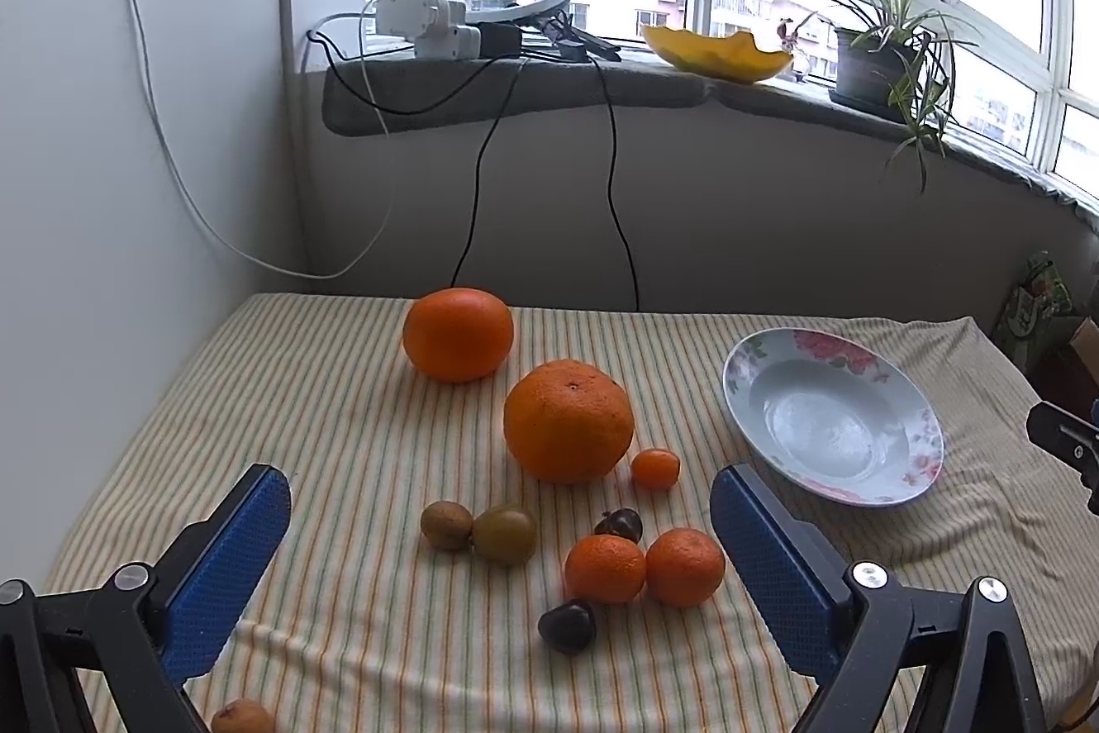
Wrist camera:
- Which is closer: the brown oval fruit at (251,725), the yellow dish? Answer in a sentence.
- Comparing the brown oval fruit at (251,725) and the yellow dish, the smaller distance from the camera belongs to the brown oval fruit.
- Give your best guess for how wide the small dull-orange round fruit at (458,334) is. Use centimetres. No need to be exact. Answer in a sentence.
- From the image, the width of the small dull-orange round fruit at (458,334) is estimated at 8 cm.
